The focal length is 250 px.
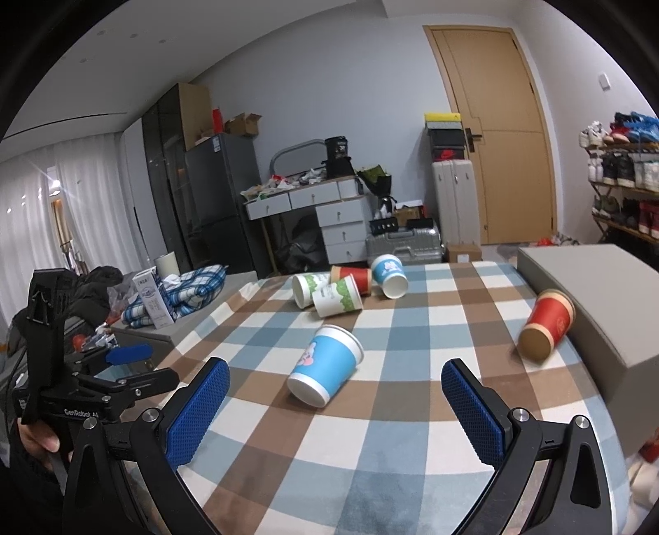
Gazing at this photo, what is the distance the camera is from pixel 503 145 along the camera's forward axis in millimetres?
1548

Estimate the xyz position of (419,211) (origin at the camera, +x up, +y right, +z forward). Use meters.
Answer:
(0.528, 0.584, 1.688)

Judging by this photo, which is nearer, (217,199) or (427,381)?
(427,381)

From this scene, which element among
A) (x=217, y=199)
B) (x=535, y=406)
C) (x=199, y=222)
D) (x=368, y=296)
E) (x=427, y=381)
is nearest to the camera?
(x=535, y=406)

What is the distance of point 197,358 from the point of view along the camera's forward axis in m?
0.413

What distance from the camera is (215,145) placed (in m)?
1.747

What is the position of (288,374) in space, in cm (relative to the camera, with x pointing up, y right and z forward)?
(-12.6, -6.9, 34.2)

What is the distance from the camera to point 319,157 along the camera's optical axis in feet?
6.587

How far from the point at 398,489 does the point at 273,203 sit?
1.965 m

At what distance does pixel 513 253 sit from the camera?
1.668m

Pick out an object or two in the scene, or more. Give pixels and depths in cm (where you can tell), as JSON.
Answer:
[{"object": "red cup", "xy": [546, 331], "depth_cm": 22.1}, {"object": "grey box", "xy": [597, 305]}]

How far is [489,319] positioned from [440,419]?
21.3 cm

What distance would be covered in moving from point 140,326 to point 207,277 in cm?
22.5

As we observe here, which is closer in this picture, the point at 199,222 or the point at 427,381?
the point at 427,381

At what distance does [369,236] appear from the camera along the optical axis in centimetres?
159.2

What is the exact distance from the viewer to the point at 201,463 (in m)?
0.202

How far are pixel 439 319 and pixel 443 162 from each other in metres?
1.451

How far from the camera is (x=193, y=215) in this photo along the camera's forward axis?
7.167 feet
